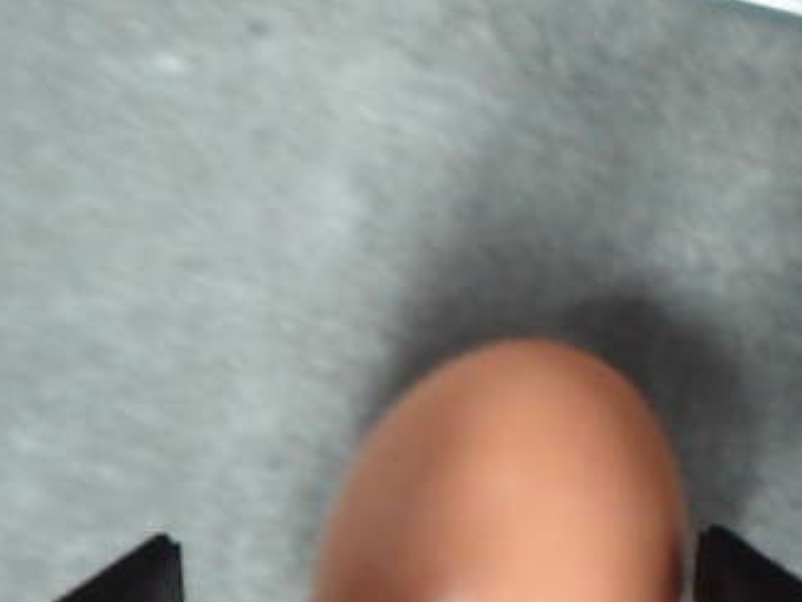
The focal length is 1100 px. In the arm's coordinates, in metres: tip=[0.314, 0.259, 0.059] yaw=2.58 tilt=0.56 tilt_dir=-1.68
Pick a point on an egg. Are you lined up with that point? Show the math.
Egg: at (502, 549)
Where the gripper would land: (446, 567)
Offset right in the picture ~ 0.006 m
Offset up in the picture ~ 0.003 m
Picture right, in the arm's axes = (cos(yaw), sin(yaw)) = (cos(2.58), sin(2.58)) = (-0.846, 0.533)
Picture up, in the arm's axes = (-sin(yaw), cos(yaw)) = (-0.533, -0.846)
Move = offset right * picture right + offset up * picture up = 0.006 * (-0.846, 0.533) + 0.003 * (-0.533, -0.846) = (-0.007, 0.001) m
Target = tip + move = (0.314, 0.259) + (-0.007, 0.001) = (0.307, 0.260) m
Distance to move = sqrt((-0.007)**2 + 0.001**2) = 0.007 m
Lined up (within 0.02 m)? 0.007 < 0.02, so yes
